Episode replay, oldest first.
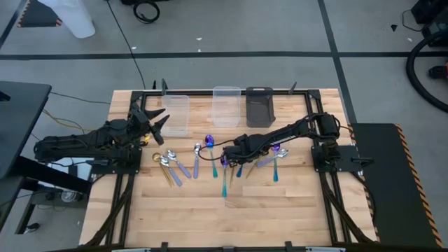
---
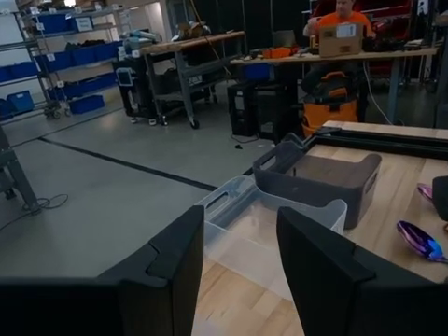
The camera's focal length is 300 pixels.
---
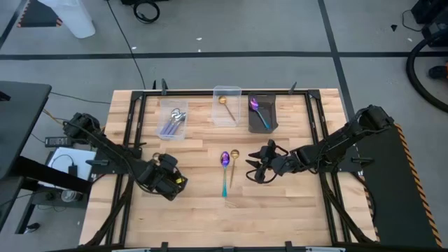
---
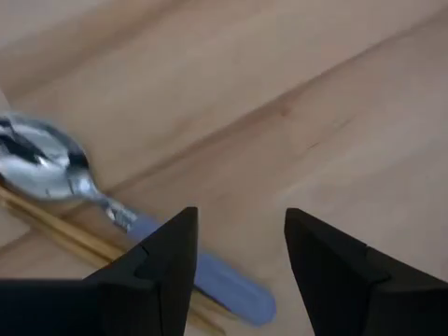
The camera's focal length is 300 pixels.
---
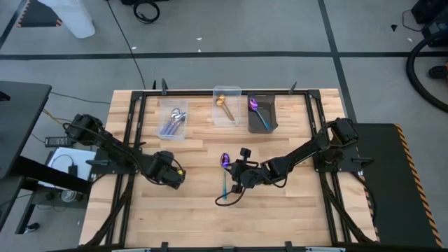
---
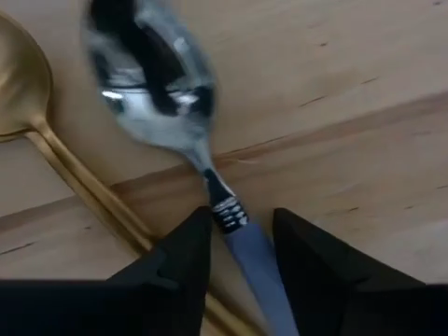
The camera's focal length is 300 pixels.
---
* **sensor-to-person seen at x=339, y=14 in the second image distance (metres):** 2.5
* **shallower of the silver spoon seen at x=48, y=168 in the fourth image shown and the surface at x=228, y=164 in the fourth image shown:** silver spoon seen at x=48, y=168 in the fourth image shown
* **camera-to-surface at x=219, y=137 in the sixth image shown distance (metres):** 0.1
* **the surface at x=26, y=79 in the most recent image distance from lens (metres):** 0.1
